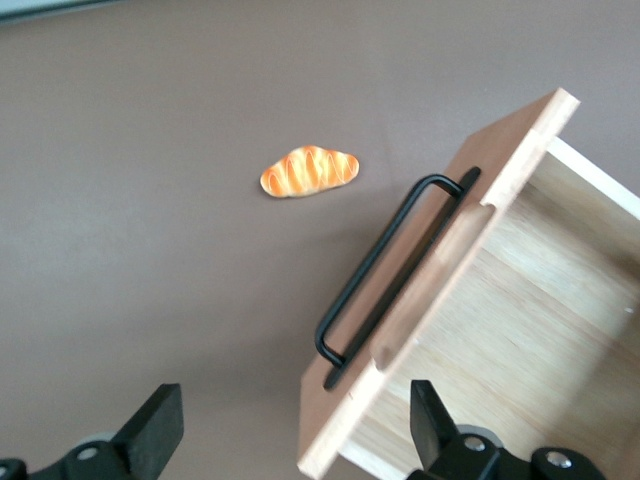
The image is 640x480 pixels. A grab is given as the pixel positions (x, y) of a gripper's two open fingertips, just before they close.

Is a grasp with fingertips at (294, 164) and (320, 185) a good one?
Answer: No

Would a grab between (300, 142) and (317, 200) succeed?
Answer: Yes

